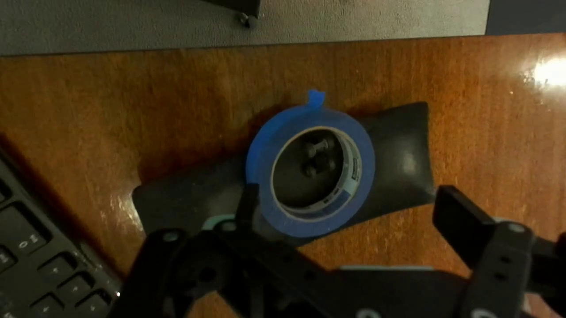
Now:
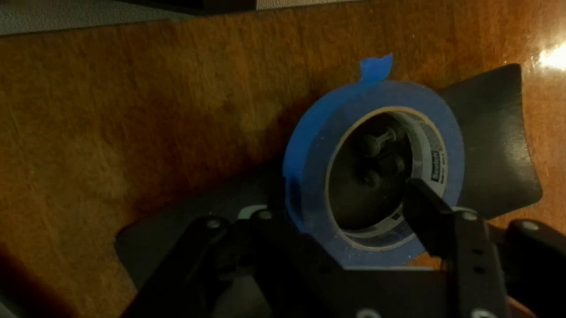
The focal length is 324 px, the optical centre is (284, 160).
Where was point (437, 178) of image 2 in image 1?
[354, 177]
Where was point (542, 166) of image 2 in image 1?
[453, 176]
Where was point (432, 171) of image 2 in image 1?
[352, 172]
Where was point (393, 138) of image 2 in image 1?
[326, 146]
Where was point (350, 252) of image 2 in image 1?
[285, 220]
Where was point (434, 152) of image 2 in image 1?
[354, 158]
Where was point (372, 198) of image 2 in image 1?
[310, 185]
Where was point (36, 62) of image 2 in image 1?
[88, 72]
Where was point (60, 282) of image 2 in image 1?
[91, 217]
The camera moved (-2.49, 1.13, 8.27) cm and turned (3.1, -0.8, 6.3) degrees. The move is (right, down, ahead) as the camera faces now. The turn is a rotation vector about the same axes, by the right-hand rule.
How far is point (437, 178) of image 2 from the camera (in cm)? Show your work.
In image 1: (354, 177)
Lens distortion: small
Corrected for the turn = (354, 177) rotated by (-3.1, 0.8, -6.3) degrees = (361, 187)
Parallax in x = 361 - 437 = -76 px
Pixels from centre = 361 - 284 = 77 px
Depth = (focal length * move right - pixels from centre * move ahead) / parallax = (324 * (-2.49) - 77 * 8.27) / (-76) = (-806.76 - 636.79) / (-76) = -1443.55 / (-76) = 19.0 cm
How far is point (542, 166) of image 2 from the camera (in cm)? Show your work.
In image 1: (453, 176)
Lens distortion: small
Corrected for the turn = (453, 176) rotated by (-3.1, 0.8, -6.3) degrees = (461, 175)
Parallax in x = 461 - 542 = -81 px
Pixels from centre = 461 - 284 = 177 px
Depth = (focal length * move right - pixels from centre * move ahead) / parallax = (324 * (-2.49) - 177 * 8.27) / (-81) = (-806.76 - 1463.79) / (-81) = -2270.55 / (-81) = 28.0 cm
